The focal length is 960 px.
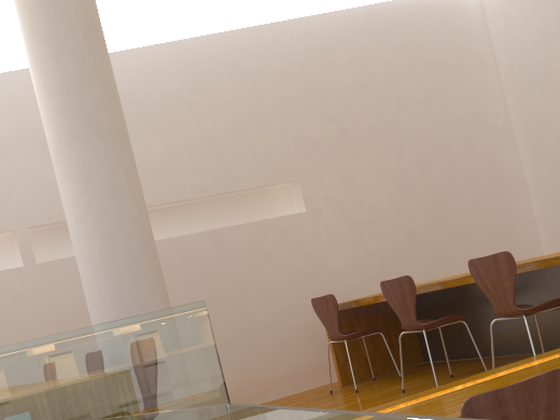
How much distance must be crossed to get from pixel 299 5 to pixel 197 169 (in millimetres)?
1774

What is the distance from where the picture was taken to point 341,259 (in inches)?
305

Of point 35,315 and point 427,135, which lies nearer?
point 35,315

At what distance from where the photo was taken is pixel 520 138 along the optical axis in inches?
337

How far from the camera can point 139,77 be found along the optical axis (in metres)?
7.39

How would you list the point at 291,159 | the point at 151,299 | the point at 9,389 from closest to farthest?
the point at 9,389, the point at 151,299, the point at 291,159

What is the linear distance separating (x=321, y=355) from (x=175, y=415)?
4.32 m

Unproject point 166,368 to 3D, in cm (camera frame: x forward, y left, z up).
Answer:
(330, 39, -55)

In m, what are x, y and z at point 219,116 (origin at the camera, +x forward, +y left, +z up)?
(7.58, 0.46, 0.72)

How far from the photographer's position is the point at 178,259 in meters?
7.24

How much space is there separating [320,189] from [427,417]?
5.93 m

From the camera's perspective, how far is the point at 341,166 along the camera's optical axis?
25.9ft

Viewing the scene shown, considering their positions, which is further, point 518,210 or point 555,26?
point 518,210

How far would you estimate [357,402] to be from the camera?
5827 mm

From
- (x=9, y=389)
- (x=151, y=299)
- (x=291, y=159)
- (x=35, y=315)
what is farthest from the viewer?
(x=291, y=159)

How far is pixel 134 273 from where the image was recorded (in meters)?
5.15

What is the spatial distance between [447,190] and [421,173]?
0.29 meters

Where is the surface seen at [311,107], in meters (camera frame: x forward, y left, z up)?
(7.90, -0.26, 0.84)

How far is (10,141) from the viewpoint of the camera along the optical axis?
6.95 meters

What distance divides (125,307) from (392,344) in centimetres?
272

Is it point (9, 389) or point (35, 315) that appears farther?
point (35, 315)

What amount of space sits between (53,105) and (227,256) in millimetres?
2458

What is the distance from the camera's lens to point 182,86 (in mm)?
7512
